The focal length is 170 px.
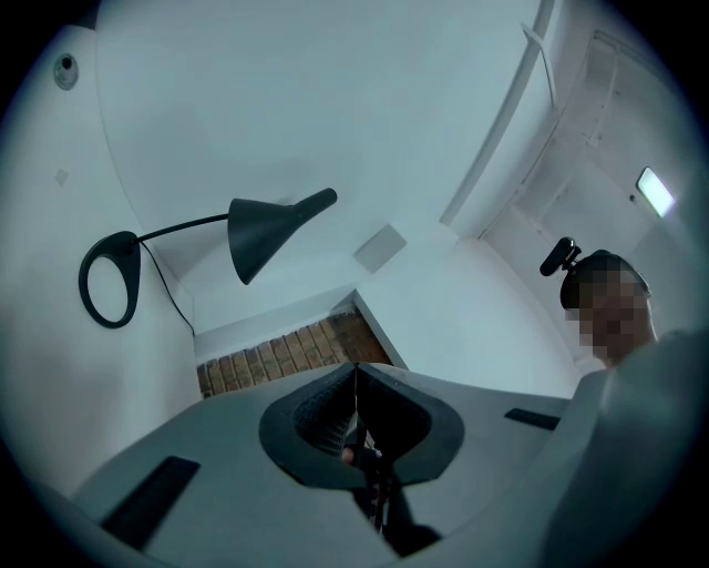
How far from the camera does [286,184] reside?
0.38 meters

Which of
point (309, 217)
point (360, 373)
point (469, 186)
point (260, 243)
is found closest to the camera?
point (360, 373)

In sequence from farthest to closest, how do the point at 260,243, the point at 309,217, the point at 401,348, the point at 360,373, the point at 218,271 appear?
the point at 401,348
the point at 218,271
the point at 309,217
the point at 260,243
the point at 360,373

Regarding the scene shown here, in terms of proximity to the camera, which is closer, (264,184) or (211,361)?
(264,184)

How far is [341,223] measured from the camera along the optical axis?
1.906 ft

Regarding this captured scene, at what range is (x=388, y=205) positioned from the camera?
62.5 centimetres

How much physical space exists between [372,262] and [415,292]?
0.858 feet

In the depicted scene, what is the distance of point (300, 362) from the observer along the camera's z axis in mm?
594

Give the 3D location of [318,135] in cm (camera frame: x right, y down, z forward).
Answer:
(-8.3, -34.7, 31.6)

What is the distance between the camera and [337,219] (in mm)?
556

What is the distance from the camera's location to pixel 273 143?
28.2cm

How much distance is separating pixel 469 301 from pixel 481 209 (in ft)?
2.29

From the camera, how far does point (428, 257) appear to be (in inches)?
34.36

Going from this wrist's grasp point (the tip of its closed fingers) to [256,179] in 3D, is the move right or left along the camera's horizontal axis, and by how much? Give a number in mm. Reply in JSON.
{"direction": "left", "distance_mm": 238}

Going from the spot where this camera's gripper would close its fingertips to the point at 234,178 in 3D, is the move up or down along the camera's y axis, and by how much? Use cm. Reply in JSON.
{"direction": "up", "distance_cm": 29.1}

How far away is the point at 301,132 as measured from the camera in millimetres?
293

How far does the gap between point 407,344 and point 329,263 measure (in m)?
0.45

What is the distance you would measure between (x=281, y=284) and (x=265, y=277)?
0.228 ft

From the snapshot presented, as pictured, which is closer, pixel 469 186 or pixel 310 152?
pixel 310 152

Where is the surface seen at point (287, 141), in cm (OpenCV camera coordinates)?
(-14.8, -31.7, 29.4)

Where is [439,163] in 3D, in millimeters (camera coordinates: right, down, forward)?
(353, -490, 558)

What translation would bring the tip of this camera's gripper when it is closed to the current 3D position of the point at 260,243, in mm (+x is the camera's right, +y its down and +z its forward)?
(-143, -110, 112)

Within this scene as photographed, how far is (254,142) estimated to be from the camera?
0.26m

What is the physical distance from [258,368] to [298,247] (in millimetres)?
474

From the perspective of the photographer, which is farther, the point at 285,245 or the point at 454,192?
the point at 454,192

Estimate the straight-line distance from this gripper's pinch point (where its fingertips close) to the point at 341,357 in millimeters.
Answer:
593

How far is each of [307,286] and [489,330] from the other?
3.050 feet
